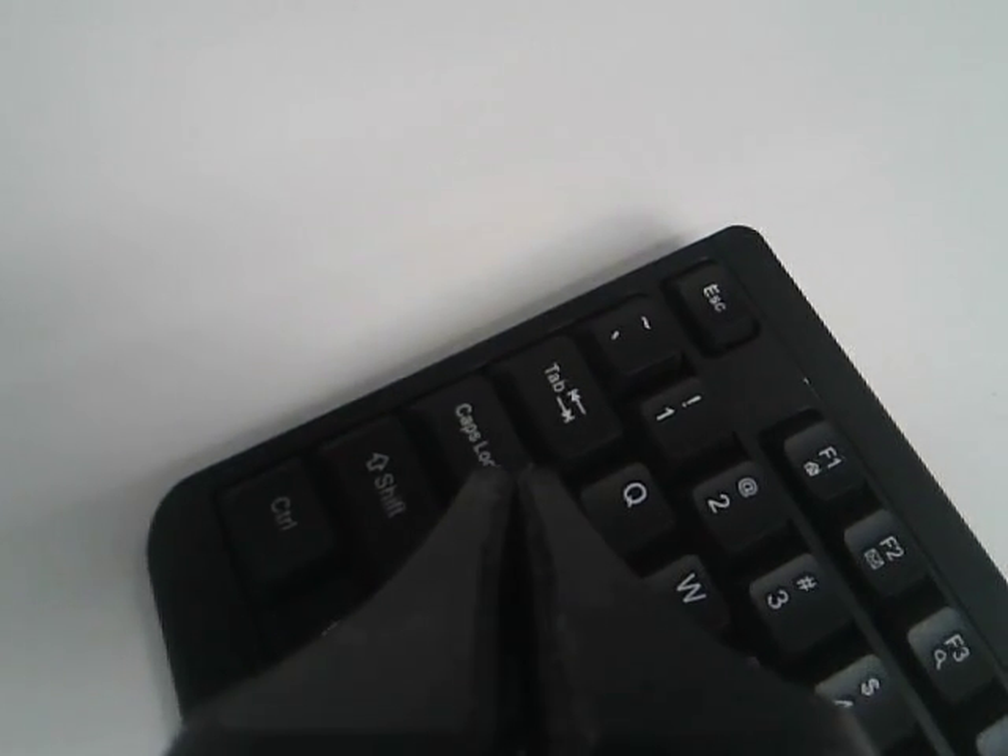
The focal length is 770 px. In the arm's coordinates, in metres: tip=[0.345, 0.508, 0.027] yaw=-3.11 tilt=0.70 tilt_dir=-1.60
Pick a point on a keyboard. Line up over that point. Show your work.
Keyboard: pixel (701, 413)
Spot straight below the gripper: (495, 580)
Gap right in the image ≈ 0.039 m
Gap up in the image ≈ 0.031 m
Image right, in the arm's axes = (cos(yaw), sin(yaw)) = (cos(-3.11), sin(-3.11)) = (-1.000, -0.032)
Image up, in the arm's axes = (-sin(yaw), cos(yaw)) = (0.032, -1.000)
Move = gap right · image right + gap up · image up = 0.039 · (-1.000, -0.032) + 0.031 · (0.032, -1.000) = (-0.038, -0.032) m
Goal = tip + move = (0.345, 0.508) + (-0.038, -0.032) = (0.307, 0.476) m
Length of the move = √((-0.038)² + (-0.032)²) = 0.050 m
Lined up before moving (within 0.02 m)? 0.050 ≥ 0.02, so no
